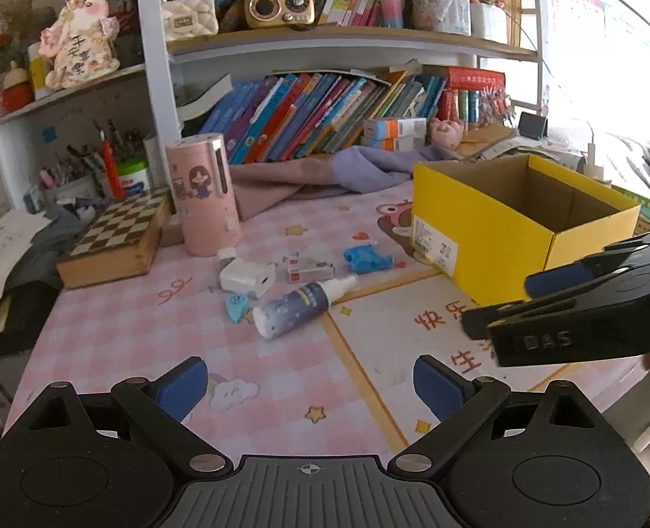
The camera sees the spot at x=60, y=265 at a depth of 0.408 metres.
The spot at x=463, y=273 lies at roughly 0.378 metres from the camera.
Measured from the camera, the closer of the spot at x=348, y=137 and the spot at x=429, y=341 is the spot at x=429, y=341.
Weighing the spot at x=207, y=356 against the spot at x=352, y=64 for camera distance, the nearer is the spot at x=207, y=356.
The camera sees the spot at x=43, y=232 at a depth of 0.435 metres.
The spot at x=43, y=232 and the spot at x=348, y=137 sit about 0.658 metres from each other.
